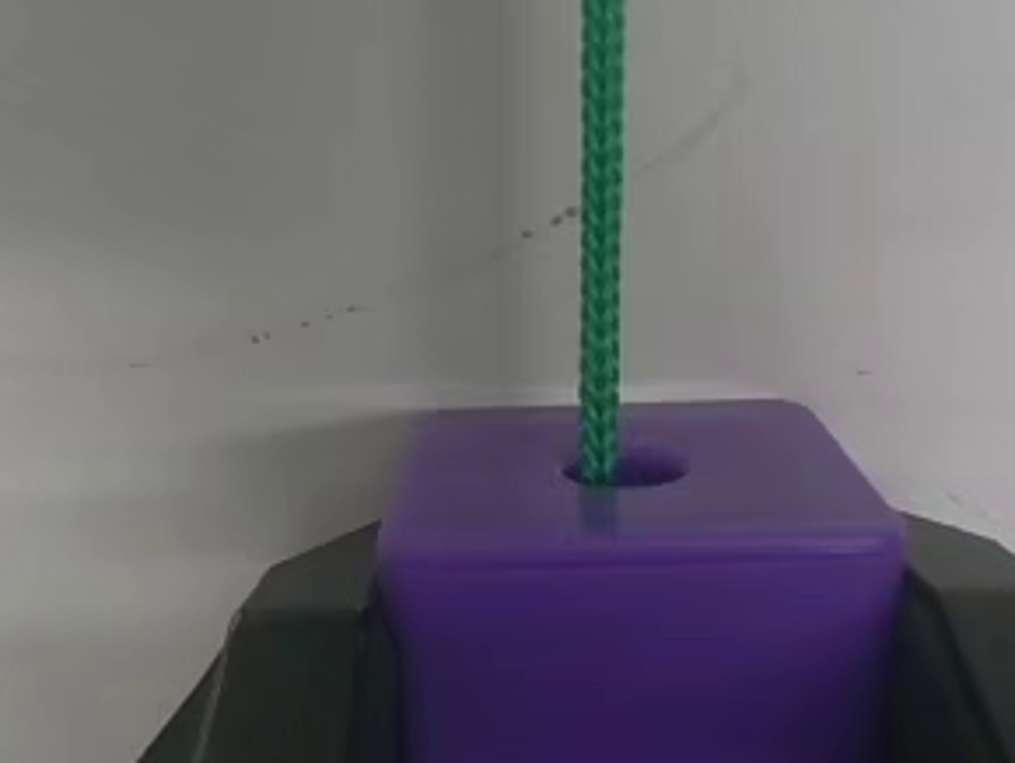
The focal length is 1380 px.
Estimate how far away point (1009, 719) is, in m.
0.065
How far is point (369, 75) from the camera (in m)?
0.092
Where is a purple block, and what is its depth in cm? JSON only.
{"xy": [638, 663], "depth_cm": 7.6}
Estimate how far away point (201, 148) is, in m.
0.094
